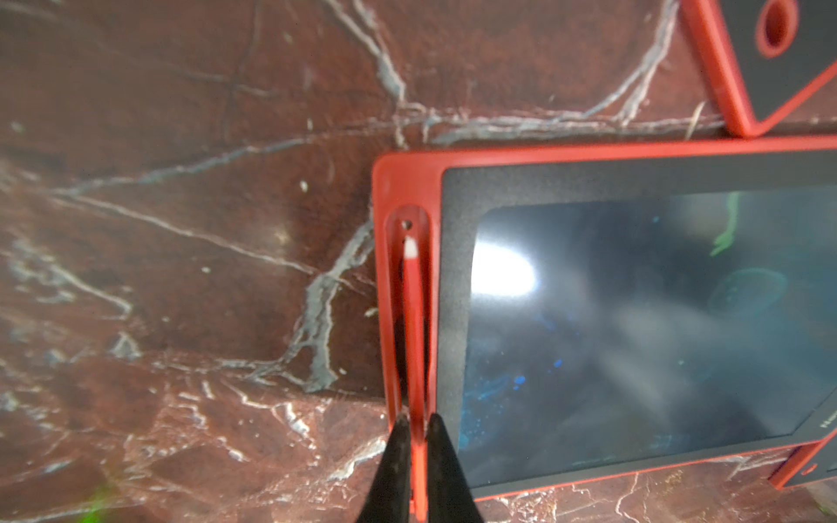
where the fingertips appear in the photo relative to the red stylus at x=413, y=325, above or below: below
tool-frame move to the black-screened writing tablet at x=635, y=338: right by 0.073 m, up by 0.022 m and forward by 0.014 m
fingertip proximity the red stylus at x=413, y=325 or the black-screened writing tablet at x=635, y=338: red stylus
